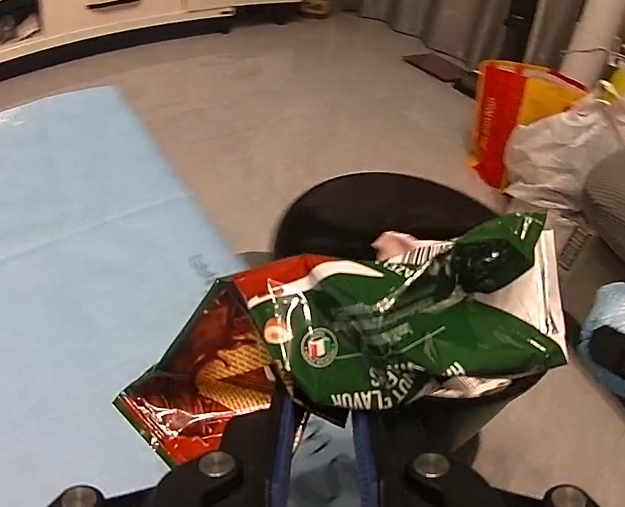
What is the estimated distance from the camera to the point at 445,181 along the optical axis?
1197mm

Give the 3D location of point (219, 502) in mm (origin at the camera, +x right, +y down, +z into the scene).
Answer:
(-16, 43, 68)

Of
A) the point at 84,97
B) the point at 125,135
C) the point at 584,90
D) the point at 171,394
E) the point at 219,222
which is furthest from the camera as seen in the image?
the point at 584,90

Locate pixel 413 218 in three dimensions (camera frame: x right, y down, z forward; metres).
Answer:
(0.092, -0.033, 0.402)

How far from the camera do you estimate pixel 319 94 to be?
1.481 meters

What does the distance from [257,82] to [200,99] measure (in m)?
0.236

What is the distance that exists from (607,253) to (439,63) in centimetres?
156.7

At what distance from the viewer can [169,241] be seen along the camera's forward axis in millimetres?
302

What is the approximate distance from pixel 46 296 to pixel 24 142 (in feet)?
0.696

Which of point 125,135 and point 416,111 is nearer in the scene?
point 125,135

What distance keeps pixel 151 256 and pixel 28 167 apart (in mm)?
176

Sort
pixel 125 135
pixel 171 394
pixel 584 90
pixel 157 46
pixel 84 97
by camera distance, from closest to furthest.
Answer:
pixel 171 394 < pixel 125 135 < pixel 84 97 < pixel 584 90 < pixel 157 46

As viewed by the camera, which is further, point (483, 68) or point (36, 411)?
point (483, 68)

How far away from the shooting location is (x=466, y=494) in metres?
0.064

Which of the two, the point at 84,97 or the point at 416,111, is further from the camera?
the point at 416,111

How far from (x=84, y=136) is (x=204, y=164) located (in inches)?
28.29

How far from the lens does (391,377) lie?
0.094 metres

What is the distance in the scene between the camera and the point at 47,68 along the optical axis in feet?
4.809

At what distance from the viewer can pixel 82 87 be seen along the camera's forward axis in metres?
1.361

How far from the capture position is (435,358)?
9.0 cm

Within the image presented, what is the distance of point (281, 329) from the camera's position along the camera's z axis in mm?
111

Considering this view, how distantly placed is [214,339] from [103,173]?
0.950 feet

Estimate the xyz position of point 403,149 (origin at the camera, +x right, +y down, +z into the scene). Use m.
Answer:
(0.268, -0.308, 1.284)
